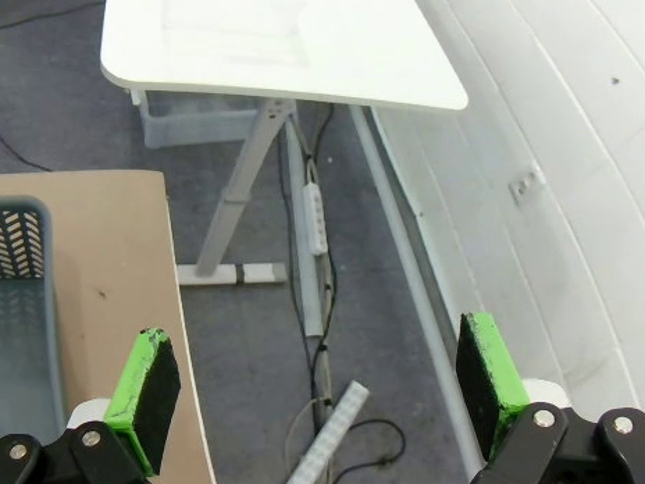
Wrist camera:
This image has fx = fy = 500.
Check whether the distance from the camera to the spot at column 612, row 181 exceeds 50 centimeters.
Yes

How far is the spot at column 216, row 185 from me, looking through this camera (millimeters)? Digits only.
1694

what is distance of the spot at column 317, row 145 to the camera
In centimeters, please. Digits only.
207.4

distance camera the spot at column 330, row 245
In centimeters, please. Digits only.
184.4

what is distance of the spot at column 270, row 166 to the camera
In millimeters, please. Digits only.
1953

